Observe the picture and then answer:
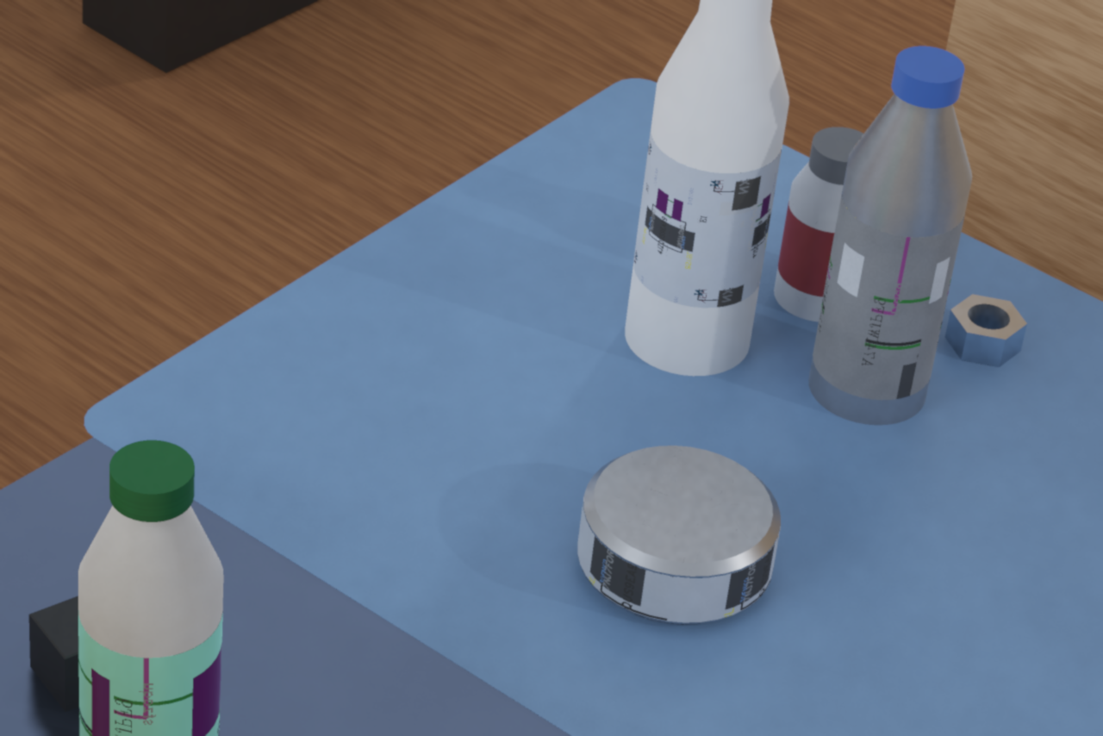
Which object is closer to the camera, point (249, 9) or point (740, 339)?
point (740, 339)

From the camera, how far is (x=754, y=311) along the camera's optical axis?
1407mm

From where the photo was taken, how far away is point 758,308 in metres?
1.451

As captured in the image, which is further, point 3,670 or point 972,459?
point 972,459

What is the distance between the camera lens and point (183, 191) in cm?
265.1

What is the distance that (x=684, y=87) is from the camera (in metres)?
1.321

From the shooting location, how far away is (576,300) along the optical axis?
1.443m

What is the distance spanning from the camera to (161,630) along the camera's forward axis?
1.071 metres

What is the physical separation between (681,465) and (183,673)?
0.289 meters

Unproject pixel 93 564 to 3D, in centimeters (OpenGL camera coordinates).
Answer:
(-16.5, -7.0, -107.3)

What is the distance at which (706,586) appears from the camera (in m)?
1.249

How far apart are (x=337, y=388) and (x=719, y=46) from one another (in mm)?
237

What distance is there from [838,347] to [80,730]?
16.53 inches

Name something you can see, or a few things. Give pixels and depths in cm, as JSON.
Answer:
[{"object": "can", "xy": [678, 534], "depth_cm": 125.8}]

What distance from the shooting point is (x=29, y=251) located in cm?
256.0

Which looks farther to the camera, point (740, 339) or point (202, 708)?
point (740, 339)

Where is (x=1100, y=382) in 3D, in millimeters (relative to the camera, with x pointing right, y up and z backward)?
(263, -7, -1428)

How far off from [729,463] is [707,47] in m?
0.183
